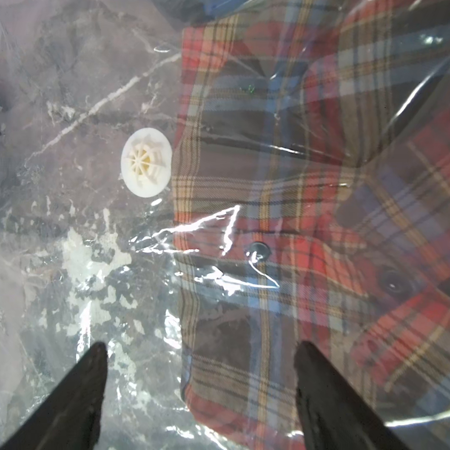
Which way, and how far, should the hand shift sideways to be centered on the shirt at pixel 343,130?
A: left 0.07 metres
B: right 0.07 metres
B
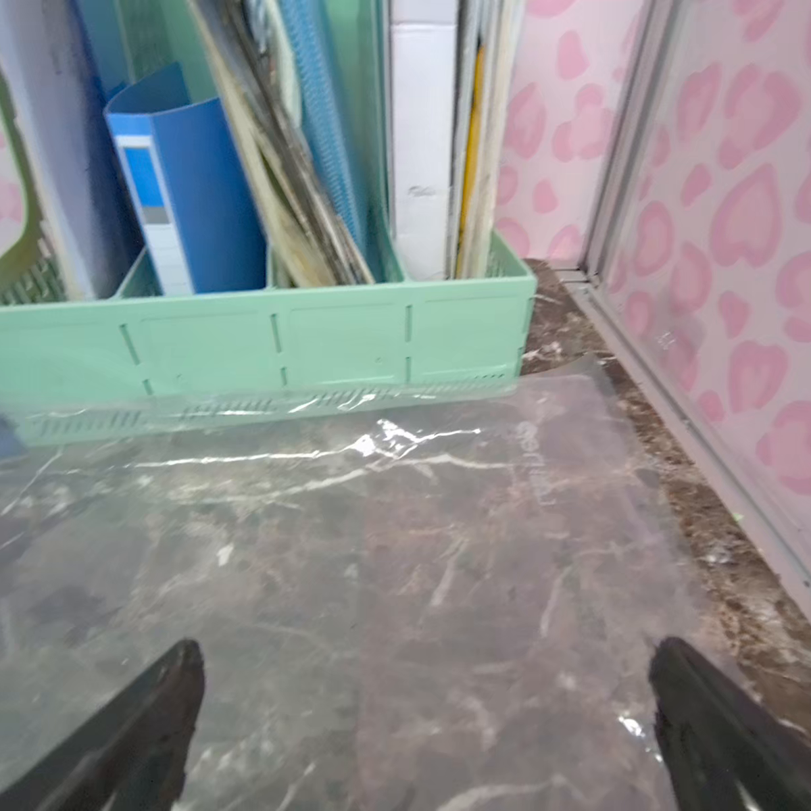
Which way, and how far, should the hand shift sideways to be centered on the file organizer at pixel 49,350?
A: left 0.21 metres
B: right 0.21 metres
A
